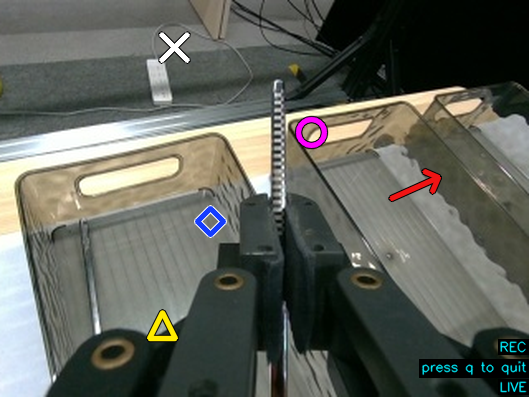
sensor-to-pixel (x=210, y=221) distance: 33.3cm
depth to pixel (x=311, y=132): 35.4cm
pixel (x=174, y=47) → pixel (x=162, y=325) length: 153.7cm
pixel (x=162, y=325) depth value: 27.0cm
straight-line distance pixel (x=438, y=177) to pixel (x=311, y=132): 14.1cm
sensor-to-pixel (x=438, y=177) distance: 37.5cm
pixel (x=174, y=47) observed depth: 156.4cm
